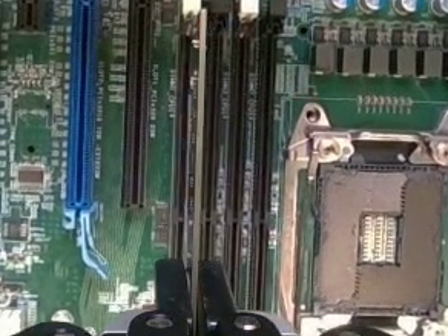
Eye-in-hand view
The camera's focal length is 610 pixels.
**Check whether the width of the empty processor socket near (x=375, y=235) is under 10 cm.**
Yes

